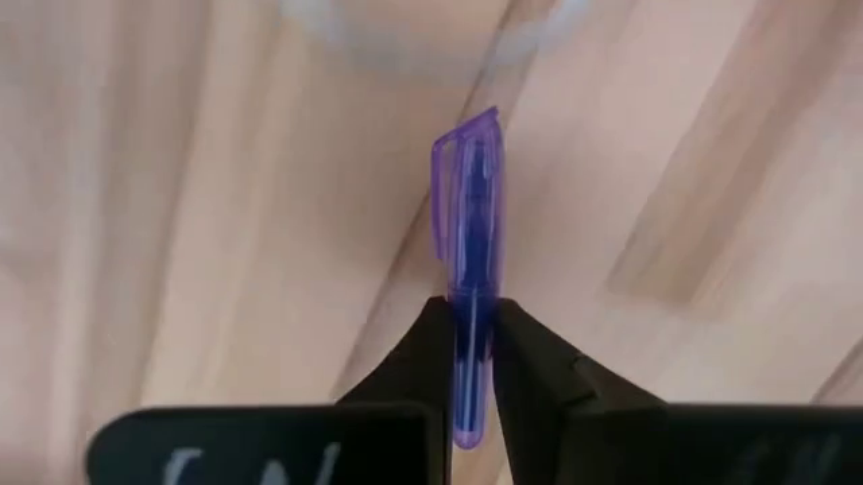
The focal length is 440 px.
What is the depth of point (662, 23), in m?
0.100
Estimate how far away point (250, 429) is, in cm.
3.5
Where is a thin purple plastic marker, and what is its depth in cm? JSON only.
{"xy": [468, 148], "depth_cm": 10.2}
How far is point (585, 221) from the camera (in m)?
0.117
